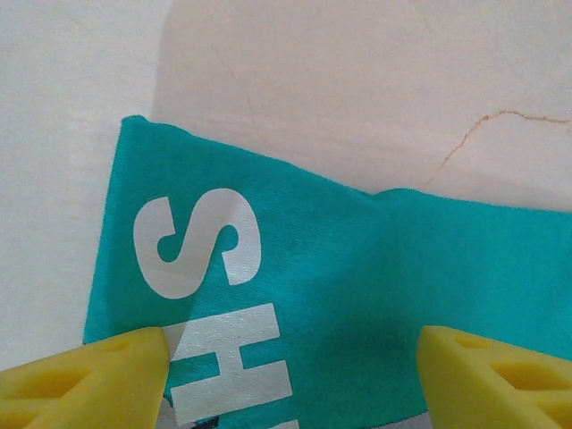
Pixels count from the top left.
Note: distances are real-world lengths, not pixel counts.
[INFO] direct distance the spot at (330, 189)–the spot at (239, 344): 5.4 cm
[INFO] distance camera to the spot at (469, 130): 13.2 cm
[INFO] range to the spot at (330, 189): 10.9 cm
